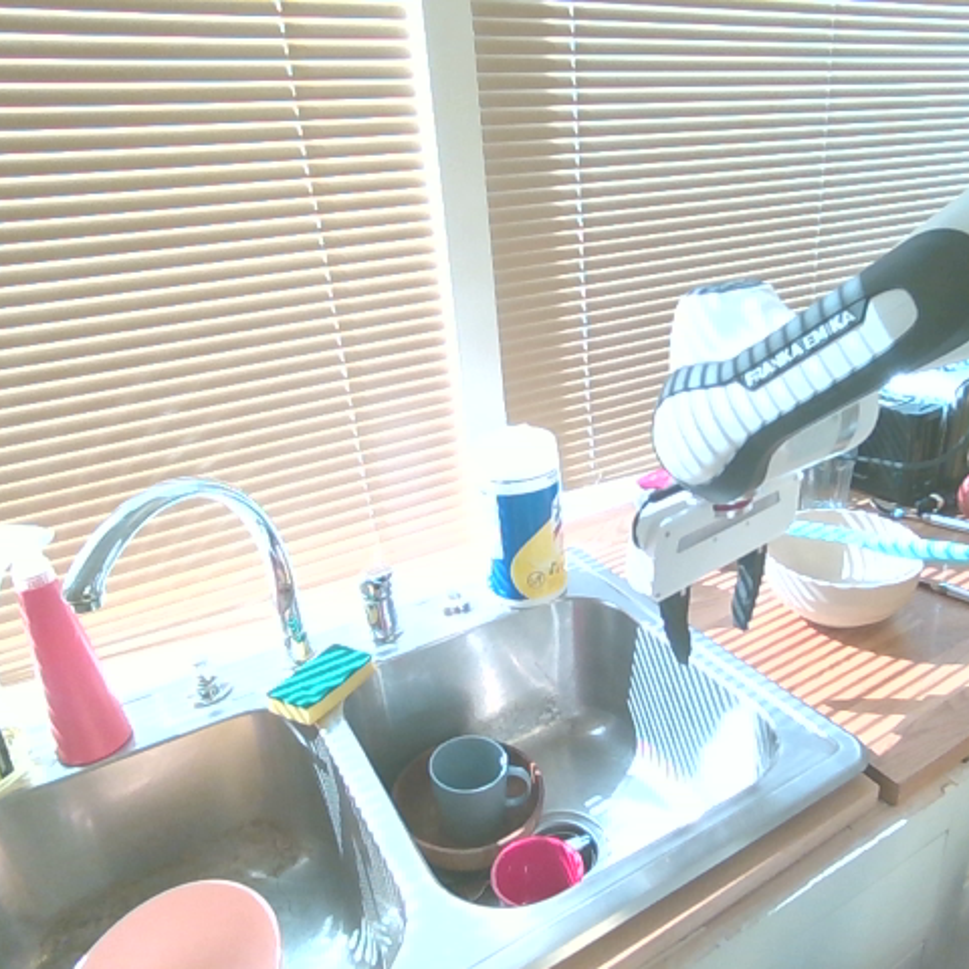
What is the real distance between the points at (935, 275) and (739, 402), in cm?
13.8
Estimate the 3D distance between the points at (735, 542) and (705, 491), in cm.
19.5
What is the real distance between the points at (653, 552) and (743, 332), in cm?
19.3
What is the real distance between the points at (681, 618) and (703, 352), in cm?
24.6
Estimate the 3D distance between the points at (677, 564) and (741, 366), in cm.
23.5
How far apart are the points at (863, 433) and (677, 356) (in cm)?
15.7
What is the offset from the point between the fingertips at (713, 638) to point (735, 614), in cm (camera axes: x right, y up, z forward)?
2.7, 2.0, 2.2
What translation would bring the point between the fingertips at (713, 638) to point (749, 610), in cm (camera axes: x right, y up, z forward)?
3.8, 2.7, 0.8
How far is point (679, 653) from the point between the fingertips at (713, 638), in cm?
5.0
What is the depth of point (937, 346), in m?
0.408
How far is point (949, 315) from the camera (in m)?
0.397
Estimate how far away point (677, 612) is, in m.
0.722
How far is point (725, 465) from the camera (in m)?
0.521
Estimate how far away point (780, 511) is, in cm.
76.1
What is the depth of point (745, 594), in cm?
78.5
